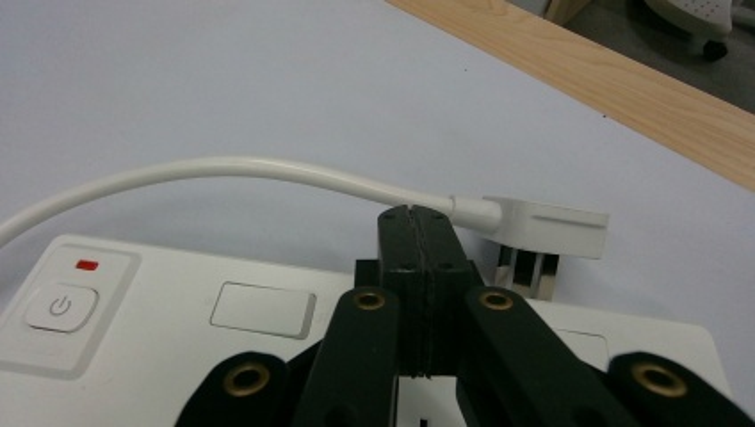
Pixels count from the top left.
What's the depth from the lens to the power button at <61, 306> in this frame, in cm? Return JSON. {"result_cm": 11.4}
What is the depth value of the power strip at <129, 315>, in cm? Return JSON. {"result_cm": 11.4}
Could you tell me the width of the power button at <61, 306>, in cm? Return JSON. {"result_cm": 1.8}
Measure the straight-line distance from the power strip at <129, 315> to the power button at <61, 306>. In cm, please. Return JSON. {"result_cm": 2.0}
